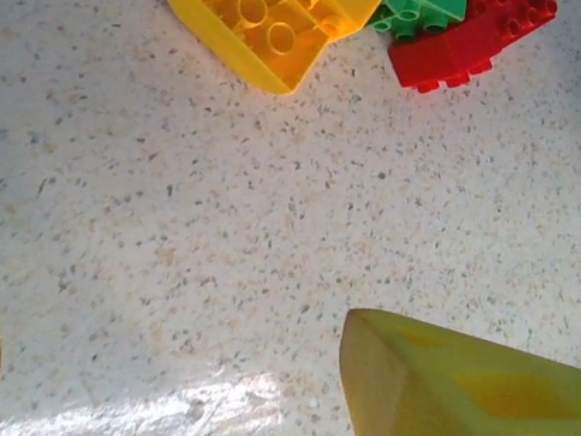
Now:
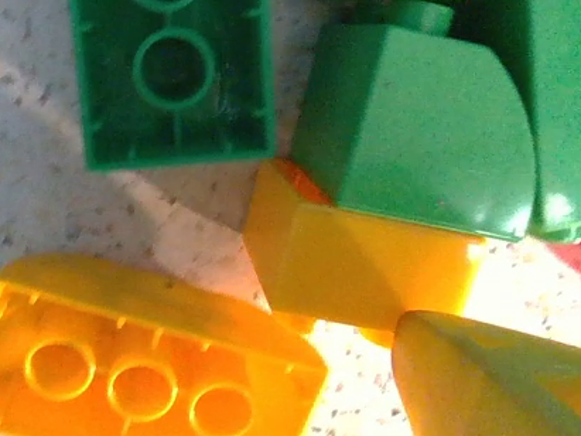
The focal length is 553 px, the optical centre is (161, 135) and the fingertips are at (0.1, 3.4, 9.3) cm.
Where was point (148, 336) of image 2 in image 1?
out of view
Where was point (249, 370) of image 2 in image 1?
[296, 22]
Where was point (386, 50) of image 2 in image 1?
out of view
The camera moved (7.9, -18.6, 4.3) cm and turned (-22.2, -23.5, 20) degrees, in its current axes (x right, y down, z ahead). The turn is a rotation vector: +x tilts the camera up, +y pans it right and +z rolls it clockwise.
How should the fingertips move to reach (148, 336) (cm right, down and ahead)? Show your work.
In image 1: out of view, so can't triangulate
Depth ≈ 10.2 cm
Right of the camera = (x - centre x) · depth / focal length = (148 - 161) · 10.2 / 553 = -0.2 cm
Down from the camera = (y - centre y) · depth / focal length = (336 - 135) · 10.2 / 553 = 3.7 cm
From the fingertips = (right, down, depth) - fingertips = (-0.2, 3.7, 10.2) - (0.1, 3.4, 9.3) = (-0.3, 0.3, 0.9) cm
Between the fingers? maybe
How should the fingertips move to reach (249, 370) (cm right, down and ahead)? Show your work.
In image 1: (296, 22)
Lens distortion: small
Without the rotation = (296, 22) rotated by (22.2, 23.5, -20) degrees = (523, -408)
Shift in y = -408 - 370 = -778 px
Pixels from centre = -408 - 135 = -543 px
Depth = (focal length · move down - pixels from centre · move ahead) / shift = (553 · (-18.6) - (-543) · 4.3) / (-778) = (-10285.8 - (-2334.9)) / (-778) = -7950.9 / (-778) = 10.2 cm
Right of the camera = (x - centre x) · depth / focal length = (249 - 161) · 10.2 / 553 = 1.6 cm
Down from the camera = (y - centre y) · depth / focal length = (370 - 135) · 10.2 / 553 = 4.3 cm
From the fingertips = (right, down, depth) - fingertips = (1.6, 4.3, 10.2) - (0.1, 3.4, 9.3) = (1.5, 0.9, 0.9) cm
Between the fingers? maybe
